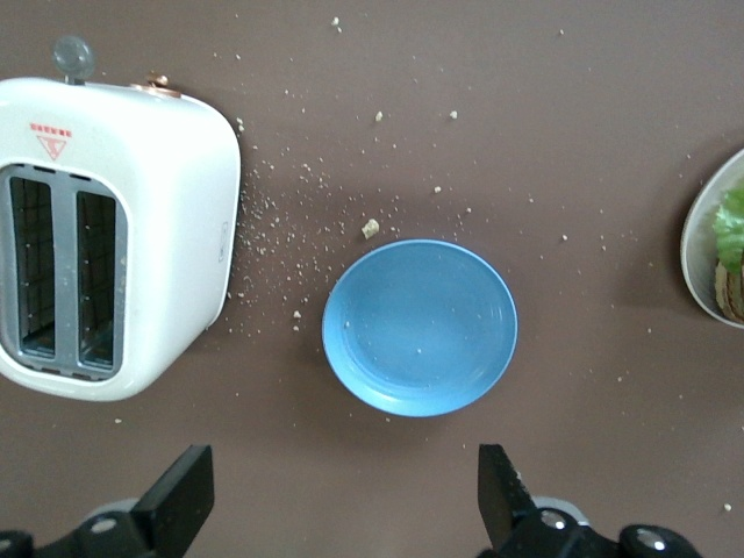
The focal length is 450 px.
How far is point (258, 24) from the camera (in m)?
0.389
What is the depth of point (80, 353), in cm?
32.7
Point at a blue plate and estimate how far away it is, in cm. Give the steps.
Location: (420, 319)
Endpoints: (322, 327), (516, 327)
Apparent span = 516 - 322 = 194 px
Real span ≈ 19.7 cm
Distance = focal length * real span / apparent span = 450 * 19.7 / 194 = 45.7 cm
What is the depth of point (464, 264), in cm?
44.3
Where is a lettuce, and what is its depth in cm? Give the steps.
Location: (724, 238)
Endpoints: (728, 192), (728, 270)
Apparent span = 270 - 192 = 78 px
Real span ≈ 7.3 cm
Distance = focal length * real span / apparent span = 450 * 7.3 / 78 = 42.1 cm
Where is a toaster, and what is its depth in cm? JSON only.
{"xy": [120, 177], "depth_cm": 27.5}
